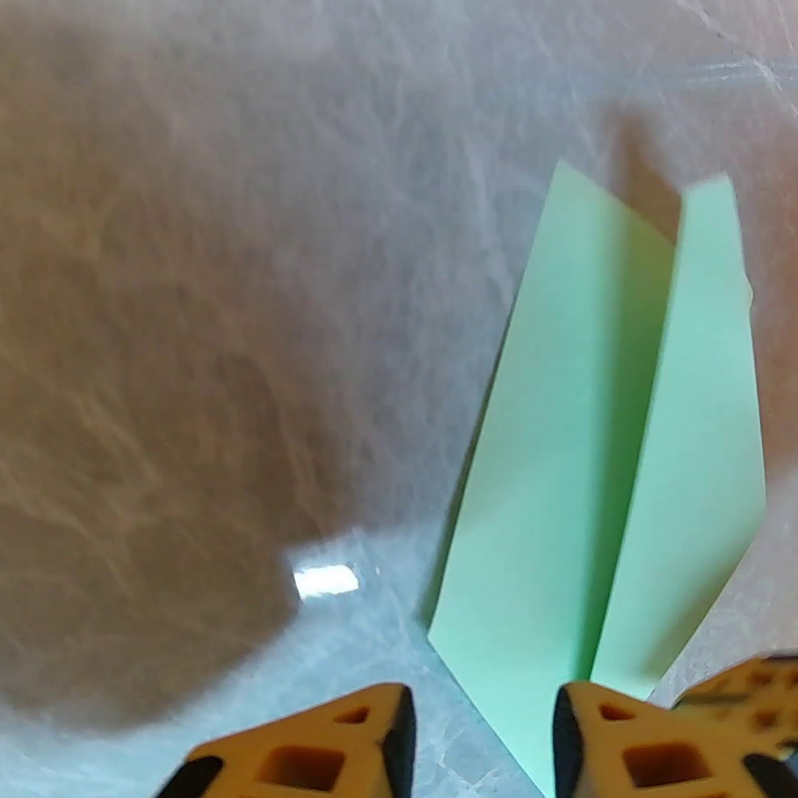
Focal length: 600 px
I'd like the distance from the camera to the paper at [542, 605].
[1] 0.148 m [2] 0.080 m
[1] 0.148 m
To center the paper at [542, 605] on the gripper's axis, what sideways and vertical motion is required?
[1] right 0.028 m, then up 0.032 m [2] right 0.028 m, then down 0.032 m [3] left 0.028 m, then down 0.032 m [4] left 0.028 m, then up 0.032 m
[2] right 0.028 m, then down 0.032 m
